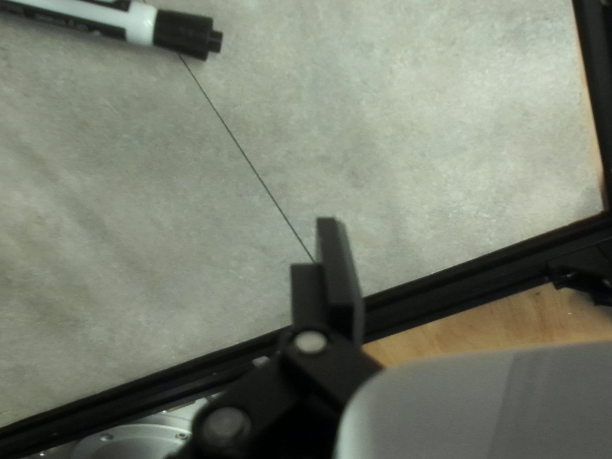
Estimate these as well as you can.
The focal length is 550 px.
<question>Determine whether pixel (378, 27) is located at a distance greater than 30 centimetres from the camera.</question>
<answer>nope</answer>
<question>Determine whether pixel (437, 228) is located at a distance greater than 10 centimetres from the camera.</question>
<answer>yep</answer>
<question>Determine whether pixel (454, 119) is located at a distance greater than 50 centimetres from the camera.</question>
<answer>nope</answer>
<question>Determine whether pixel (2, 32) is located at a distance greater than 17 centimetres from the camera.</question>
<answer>yep</answer>
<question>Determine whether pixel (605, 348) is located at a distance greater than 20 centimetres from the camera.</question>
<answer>nope</answer>
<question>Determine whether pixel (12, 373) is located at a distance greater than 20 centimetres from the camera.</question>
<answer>yep</answer>
